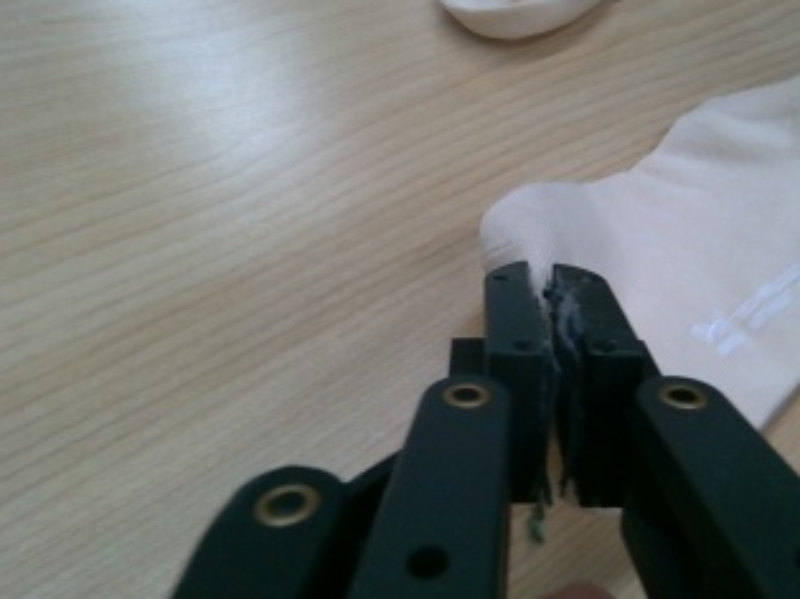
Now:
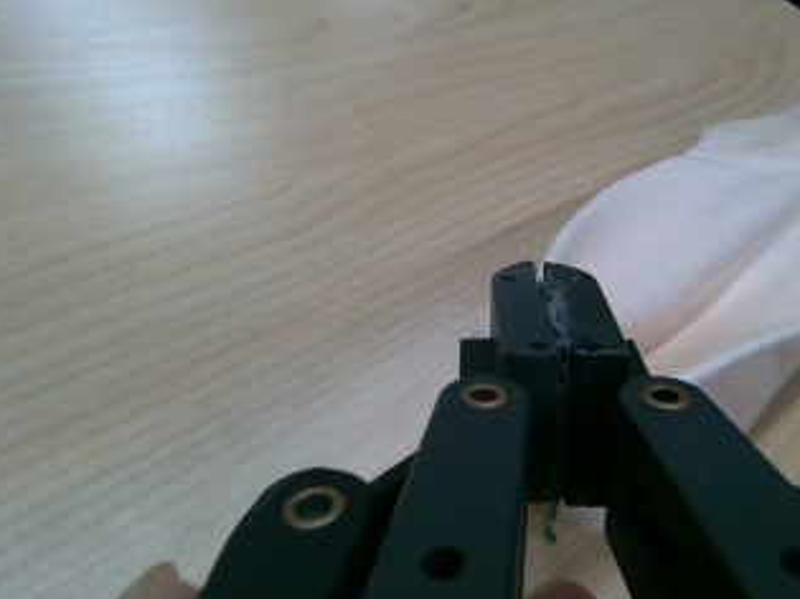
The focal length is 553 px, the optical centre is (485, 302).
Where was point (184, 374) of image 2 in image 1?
[82, 358]
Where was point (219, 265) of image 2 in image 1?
[141, 237]
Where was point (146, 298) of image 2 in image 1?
[55, 277]
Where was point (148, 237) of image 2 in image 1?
[68, 212]
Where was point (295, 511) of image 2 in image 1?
on the gripper
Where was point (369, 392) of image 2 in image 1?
[292, 371]
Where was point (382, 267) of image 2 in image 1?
[326, 228]
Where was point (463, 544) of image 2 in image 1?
on the gripper
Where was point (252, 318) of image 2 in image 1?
[168, 293]
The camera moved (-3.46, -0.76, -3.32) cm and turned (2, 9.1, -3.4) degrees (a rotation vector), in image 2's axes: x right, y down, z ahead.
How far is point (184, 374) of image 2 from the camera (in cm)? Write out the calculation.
Same point in image 1: (82, 358)
Lens distortion: small
Corrected for the turn = (82, 358) rotated by (-2, -9.1, 3.4) degrees = (-77, 357)
Parallax in x = -77 - 184 = -261 px
Pixels from centre = -77 - 485 = -562 px
Depth = (focal length * move right - pixels from centre * move ahead) / parallax = (553 * (-3.46) - (-562) * (-3.32)) / (-261) = (-1913.38 - 1865.84) / (-261) = -3779.22 / (-261) = 14.5 cm
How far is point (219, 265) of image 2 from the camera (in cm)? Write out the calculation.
Same point in image 1: (141, 237)
Lens distortion: small
Corrected for the turn = (141, 237) rotated by (-2, -9.1, 3.4) degrees = (11, 224)
Parallax in x = 11 - 219 = -208 px
Pixels from centre = 11 - 485 = -474 px
Depth = (focal length * move right - pixels from centre * move ahead) / parallax = (553 * (-3.46) - (-474) * (-3.32)) / (-208) = (-1913.38 - 1573.68) / (-208) = -3487.06 / (-208) = 16.8 cm
